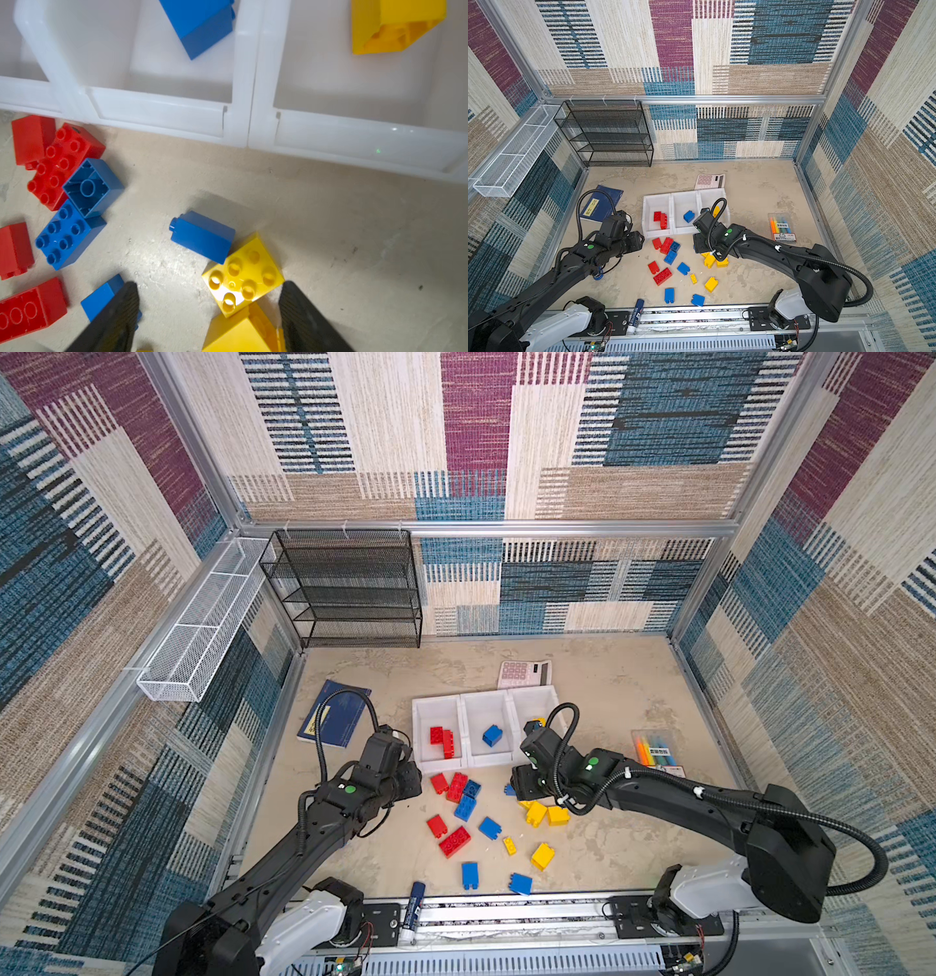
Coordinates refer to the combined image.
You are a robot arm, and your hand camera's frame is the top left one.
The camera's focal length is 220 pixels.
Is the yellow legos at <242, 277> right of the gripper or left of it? Right
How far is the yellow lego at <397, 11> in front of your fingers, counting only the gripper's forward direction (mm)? 80 mm
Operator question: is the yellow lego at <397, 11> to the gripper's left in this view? No
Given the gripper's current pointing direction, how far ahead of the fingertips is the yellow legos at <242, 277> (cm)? 4.1 cm
